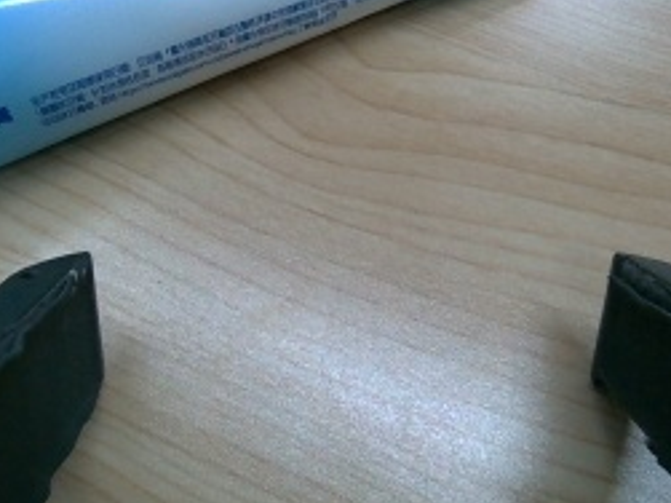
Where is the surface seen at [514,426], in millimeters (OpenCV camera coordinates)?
(30, 30, 101)

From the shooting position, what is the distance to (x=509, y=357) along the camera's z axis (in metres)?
0.106

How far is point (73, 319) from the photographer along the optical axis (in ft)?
0.255

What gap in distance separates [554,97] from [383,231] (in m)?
0.054

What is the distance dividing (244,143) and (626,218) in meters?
0.080

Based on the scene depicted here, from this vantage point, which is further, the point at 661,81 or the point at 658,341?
the point at 661,81

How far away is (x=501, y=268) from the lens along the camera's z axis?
11.4 centimetres

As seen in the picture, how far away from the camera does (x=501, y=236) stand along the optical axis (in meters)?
0.117

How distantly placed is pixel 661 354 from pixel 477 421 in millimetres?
34

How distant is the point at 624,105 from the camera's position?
13.4 centimetres

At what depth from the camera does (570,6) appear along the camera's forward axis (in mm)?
148

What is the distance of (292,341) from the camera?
10.5 cm

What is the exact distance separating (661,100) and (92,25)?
0.403ft

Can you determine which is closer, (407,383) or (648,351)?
(648,351)

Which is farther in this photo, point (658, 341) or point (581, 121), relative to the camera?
point (581, 121)

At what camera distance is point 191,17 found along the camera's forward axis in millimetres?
111

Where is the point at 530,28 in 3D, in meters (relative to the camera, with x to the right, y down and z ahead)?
(0.047, -0.054, 0.144)
